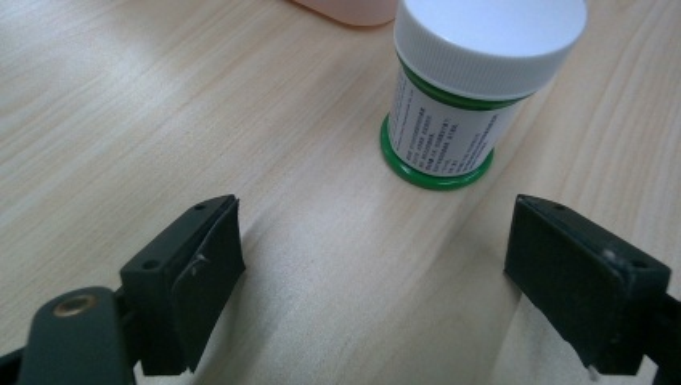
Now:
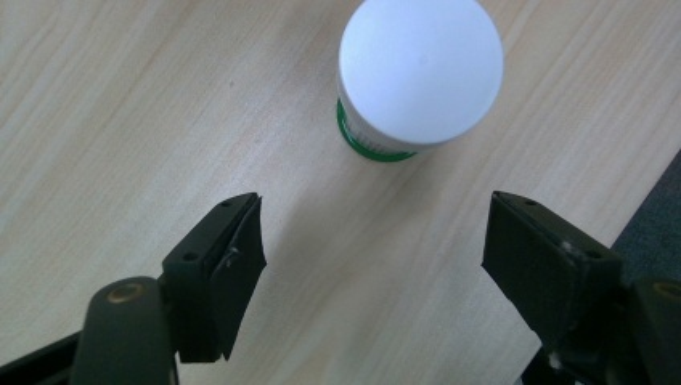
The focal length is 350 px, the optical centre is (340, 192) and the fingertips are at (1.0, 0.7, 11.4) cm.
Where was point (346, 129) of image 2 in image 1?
[394, 148]
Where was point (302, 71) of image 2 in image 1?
[341, 109]
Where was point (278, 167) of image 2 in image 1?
[313, 198]
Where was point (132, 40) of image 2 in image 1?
[172, 89]
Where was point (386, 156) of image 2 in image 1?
[445, 175]
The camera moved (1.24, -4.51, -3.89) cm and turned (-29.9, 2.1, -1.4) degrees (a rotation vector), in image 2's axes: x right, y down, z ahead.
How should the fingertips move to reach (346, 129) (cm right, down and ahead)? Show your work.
Match in image 1: (394, 148)
Lens distortion: small
Without the rotation = (394, 148) rotated by (29.9, -2.1, 1.4) degrees = (396, -70)
Parallax in y = -70 - 129 = -199 px
Pixels from centre = -70 - 192 = -262 px
Depth = (focal length * move down - pixels from centre * move ahead) / parallax = (350 * (-4.51) - (-262) * (-3.89)) / (-199) = (-1578.5 - 1019.18) / (-199) = -2597.68 / (-199) = 13.1 cm
Right of the camera = (x - centre x) * depth / focal length = (346 - 340) * 13.1 / 350 = 0.2 cm
Down from the camera = (y - centre y) * depth / focal length = (129 - 192) * 13.1 / 350 = -2.4 cm
Offset = (right, down, depth) - fingertips = (0.2, -2.4, 13.1) - (1.0, 0.7, 11.4) = (-0.8, -3.1, 1.7) cm
Between the fingers? no
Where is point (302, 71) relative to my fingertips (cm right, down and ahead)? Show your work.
Match in image 1: (341, 109)
Lens distortion: small
Without the rotation = (341, 109) rotated by (29.9, -2.1, 1.4) degrees = (332, -137)
Parallax in y = -137 - 71 = -208 px
Pixels from centre = -137 - 192 = -329 px
Depth = (focal length * move down - pixels from centre * move ahead) / parallax = (350 * (-4.51) - (-329) * (-3.89)) / (-208) = (-1578.5 - 1279.81) / (-208) = -2858.31 / (-208) = 13.7 cm
Right of the camera = (x - centre x) * depth / focal length = (302 - 340) * 13.7 / 350 = -1.5 cm
Down from the camera = (y - centre y) * depth / focal length = (71 - 192) * 13.7 / 350 = -4.7 cm
Offset = (right, down, depth) - fingertips = (-1.5, -4.7, 13.7) - (1.0, 0.7, 11.4) = (-2.5, -5.4, 2.3) cm
Between the fingers? no
